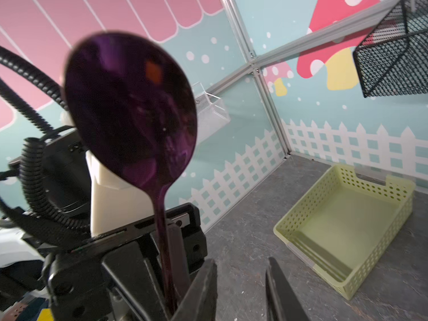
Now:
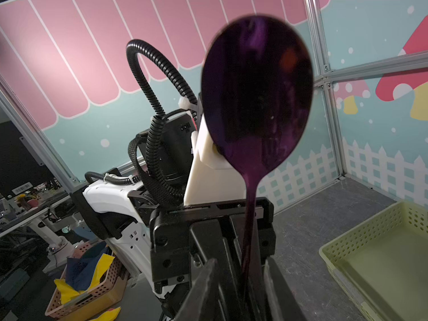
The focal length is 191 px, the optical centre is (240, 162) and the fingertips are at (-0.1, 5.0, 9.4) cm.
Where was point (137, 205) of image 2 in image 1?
[37, 247]
